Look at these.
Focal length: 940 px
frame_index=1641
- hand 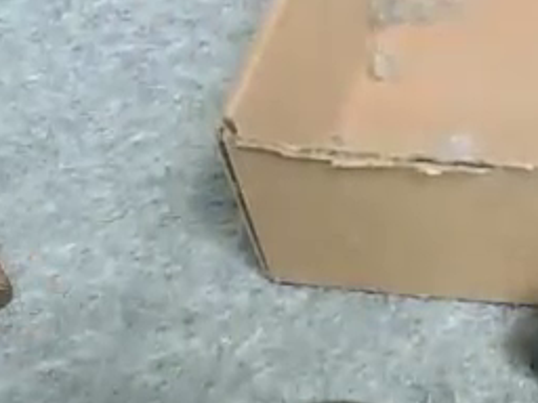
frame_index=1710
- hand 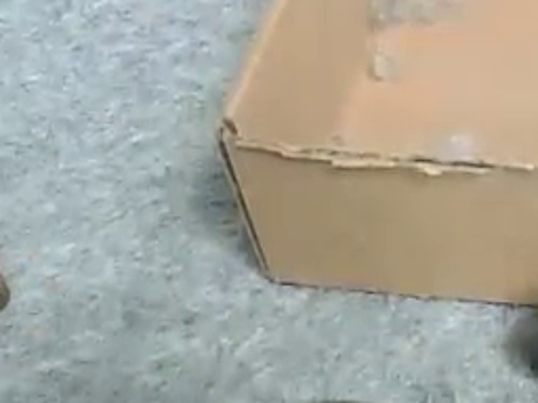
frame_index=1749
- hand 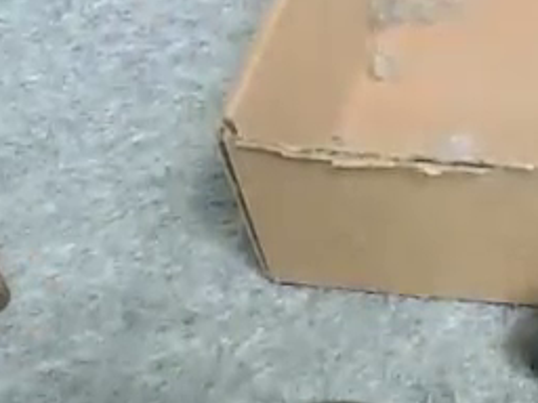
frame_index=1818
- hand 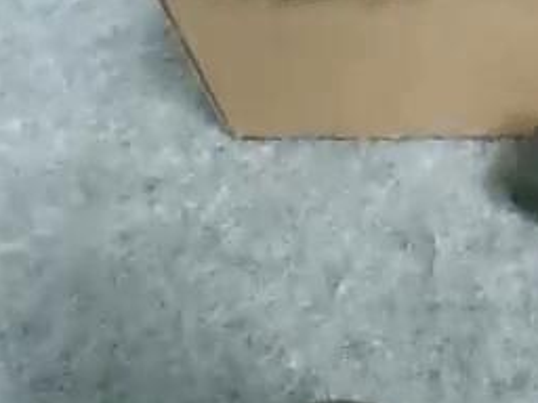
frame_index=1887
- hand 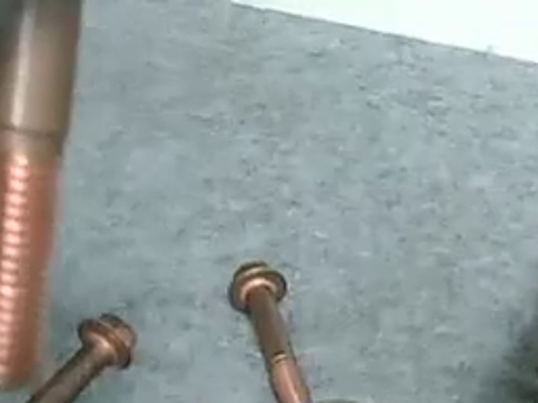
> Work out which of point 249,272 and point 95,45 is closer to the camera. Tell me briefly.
Point 249,272, by the look of it.
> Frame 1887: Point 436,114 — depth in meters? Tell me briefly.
Roughly 0.454 metres.
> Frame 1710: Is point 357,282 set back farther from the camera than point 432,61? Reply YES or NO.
NO
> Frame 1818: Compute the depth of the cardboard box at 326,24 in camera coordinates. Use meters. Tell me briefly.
I'd estimate 0.185 metres.
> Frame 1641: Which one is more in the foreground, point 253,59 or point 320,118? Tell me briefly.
The closer one is point 253,59.
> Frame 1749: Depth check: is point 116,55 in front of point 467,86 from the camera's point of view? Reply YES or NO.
NO
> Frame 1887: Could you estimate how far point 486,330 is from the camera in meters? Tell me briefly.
Estimated at 0.325 metres.
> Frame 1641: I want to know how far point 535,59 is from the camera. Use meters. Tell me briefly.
Point 535,59 sits about 0.274 metres away.
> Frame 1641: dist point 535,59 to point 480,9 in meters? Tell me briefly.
Estimated: 0.030 metres.
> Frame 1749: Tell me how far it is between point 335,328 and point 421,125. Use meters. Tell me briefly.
My estimate is 0.071 metres.
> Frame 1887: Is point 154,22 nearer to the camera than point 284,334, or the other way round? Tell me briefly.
Point 284,334 is closer to the camera.
